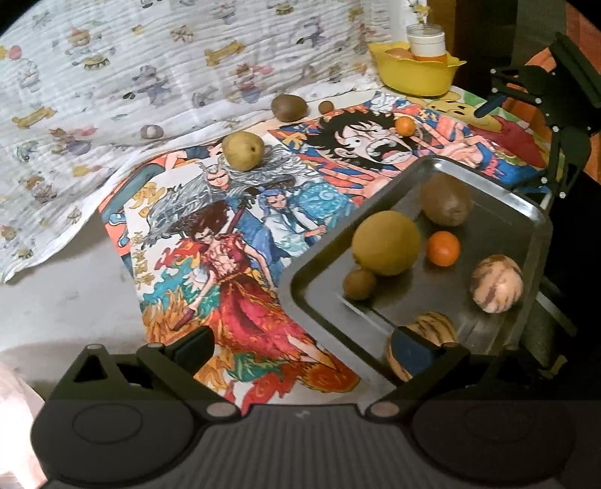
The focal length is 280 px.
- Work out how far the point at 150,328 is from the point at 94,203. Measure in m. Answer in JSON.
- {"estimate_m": 0.286}
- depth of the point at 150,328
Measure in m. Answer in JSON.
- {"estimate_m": 0.206}
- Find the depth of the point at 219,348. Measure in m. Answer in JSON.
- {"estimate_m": 0.202}
